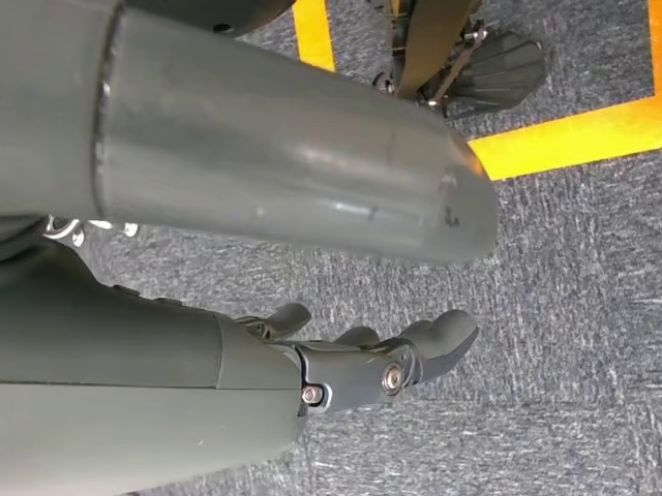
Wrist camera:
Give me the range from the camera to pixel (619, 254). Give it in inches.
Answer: around 20.8 inches
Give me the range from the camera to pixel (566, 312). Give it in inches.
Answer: around 22.1 inches
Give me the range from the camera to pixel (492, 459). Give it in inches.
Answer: around 24.7 inches
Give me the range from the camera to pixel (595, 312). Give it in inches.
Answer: around 21.5 inches
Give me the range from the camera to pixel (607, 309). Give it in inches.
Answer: around 21.2 inches
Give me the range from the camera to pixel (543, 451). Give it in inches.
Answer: around 23.3 inches
